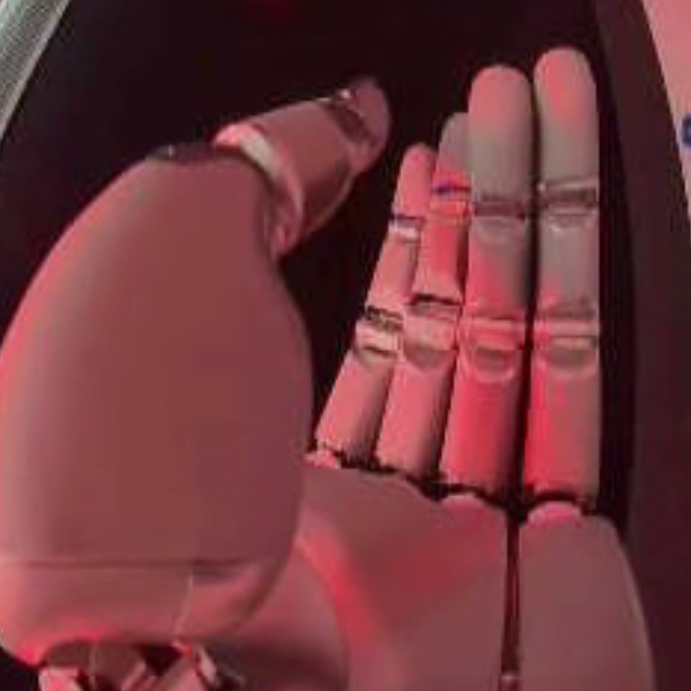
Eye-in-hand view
The surface at (48, 93) further away than the surface at (298, 25)? Yes or no? -> yes
Does the surface at (1, 134) fall at a range of less than 2 m from the camera? Yes or no? -> yes
What's the camera depth reading for the surface at (108, 111), in m? -> 0.86 m
From this vantage point, how far off is the surface at (158, 81), in m? -> 0.83 m
